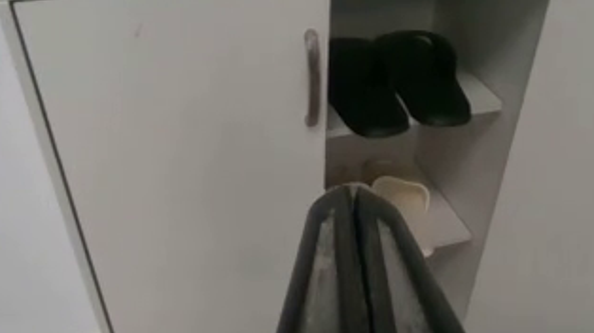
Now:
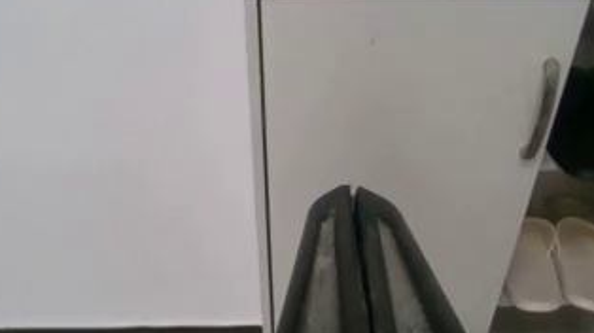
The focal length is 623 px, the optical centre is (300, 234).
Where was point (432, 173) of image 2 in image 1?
[228, 152]
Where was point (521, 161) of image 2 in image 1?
[307, 130]
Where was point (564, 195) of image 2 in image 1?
[378, 158]
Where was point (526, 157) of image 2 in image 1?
[311, 125]
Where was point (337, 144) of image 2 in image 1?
[128, 138]
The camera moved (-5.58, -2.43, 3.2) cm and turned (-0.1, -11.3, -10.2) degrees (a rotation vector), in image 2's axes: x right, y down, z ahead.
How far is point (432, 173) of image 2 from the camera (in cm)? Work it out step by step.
In image 1: (228, 152)
Lens distortion: small
Without the rotation = (228, 152) rotated by (0.1, 11.3, 10.2) degrees = (366, 150)
Disparity in x = 366 − 432 = -66 px
Pixels from centre = 366 − 300 = 66 px
Depth = (focal length × move right − pixels from centre × move ahead) / disparity = (623 × (-5.58) − 66 × 3.2) / (-66) = (-3476.34 − 211.2) / (-66) = -3687.54 / (-66) = 55.9 cm
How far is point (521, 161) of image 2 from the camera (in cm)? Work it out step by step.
In image 1: (307, 130)
Lens distortion: small
Without the rotation = (307, 130) rotated by (0.1, 11.3, 10.2) degrees = (450, 140)
Disparity in x = 450 − 521 = -71 px
Pixels from centre = 450 − 300 = 150 px
Depth = (focal length × move right − pixels from centre × move ahead) / disparity = (623 × (-5.58) − 150 × 3.2) / (-71) = (-3476.34 − 480) / (-71) = -3956.34 / (-71) = 55.7 cm
